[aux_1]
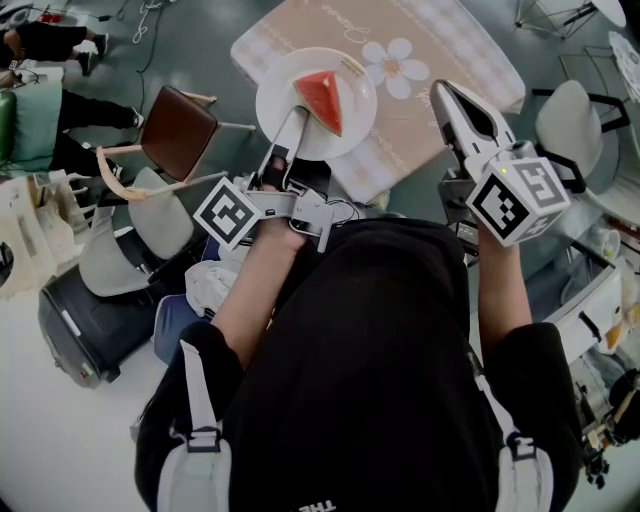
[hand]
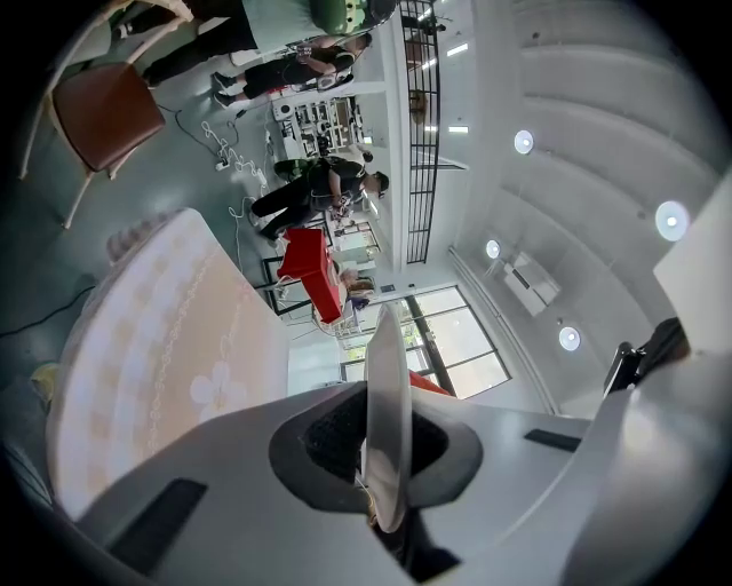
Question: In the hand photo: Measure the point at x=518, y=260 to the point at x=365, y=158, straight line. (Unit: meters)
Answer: 4.23 metres

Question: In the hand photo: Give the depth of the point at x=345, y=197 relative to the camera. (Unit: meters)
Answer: 1.60 metres

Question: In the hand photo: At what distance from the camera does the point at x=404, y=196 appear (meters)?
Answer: 4.09 metres

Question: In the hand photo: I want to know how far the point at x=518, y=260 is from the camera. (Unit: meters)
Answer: 3.46 metres

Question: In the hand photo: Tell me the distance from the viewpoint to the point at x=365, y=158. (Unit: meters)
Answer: 2.89 metres

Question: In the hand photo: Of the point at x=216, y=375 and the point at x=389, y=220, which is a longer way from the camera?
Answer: the point at x=389, y=220

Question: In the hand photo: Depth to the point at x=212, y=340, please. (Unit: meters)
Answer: 0.32 metres

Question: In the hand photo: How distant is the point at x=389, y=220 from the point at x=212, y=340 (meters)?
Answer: 5.29 metres

